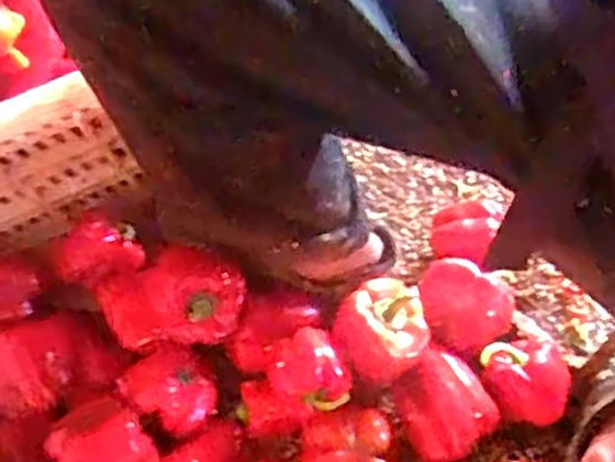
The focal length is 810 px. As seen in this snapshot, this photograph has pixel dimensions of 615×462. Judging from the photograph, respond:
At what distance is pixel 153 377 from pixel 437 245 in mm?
292

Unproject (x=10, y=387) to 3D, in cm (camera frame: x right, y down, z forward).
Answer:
(-26.7, 14.1, 73.9)

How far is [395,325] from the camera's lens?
733 millimetres

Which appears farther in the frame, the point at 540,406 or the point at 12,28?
the point at 540,406

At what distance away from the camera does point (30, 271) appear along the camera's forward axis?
82.7 cm

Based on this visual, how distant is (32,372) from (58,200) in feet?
0.556

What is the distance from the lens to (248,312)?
2.481 ft

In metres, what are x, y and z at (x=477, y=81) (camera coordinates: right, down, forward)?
(0.096, -0.084, 0.455)

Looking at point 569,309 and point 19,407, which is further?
point 569,309

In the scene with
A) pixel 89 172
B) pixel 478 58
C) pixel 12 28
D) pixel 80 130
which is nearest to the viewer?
pixel 478 58

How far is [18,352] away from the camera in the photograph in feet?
2.440

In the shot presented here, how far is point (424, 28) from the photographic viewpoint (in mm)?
440

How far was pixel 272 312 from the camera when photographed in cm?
76.8

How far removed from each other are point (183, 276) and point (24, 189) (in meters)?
0.180

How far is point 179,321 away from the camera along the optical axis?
0.722m

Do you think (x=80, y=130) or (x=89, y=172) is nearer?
(x=80, y=130)

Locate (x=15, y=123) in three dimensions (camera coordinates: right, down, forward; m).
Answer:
(-0.212, -0.078, 0.604)

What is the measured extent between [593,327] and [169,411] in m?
0.429

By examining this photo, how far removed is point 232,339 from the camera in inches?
29.65

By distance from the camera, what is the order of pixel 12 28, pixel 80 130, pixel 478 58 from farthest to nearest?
pixel 80 130, pixel 12 28, pixel 478 58

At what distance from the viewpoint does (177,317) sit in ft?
2.357

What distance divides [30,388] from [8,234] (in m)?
0.188

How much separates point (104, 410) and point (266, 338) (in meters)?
0.159
